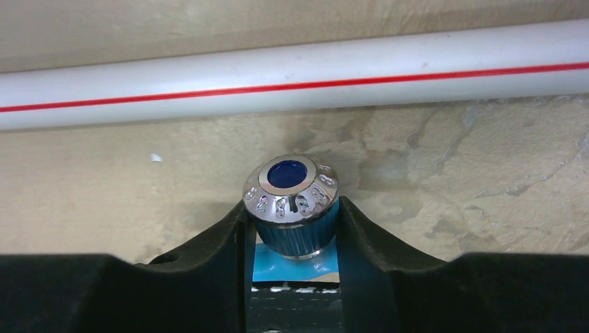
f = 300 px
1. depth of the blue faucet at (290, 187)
4.4 inches
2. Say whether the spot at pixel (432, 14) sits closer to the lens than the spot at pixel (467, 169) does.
yes
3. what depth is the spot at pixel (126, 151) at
6.5 inches
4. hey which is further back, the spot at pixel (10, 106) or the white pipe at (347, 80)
the spot at pixel (10, 106)
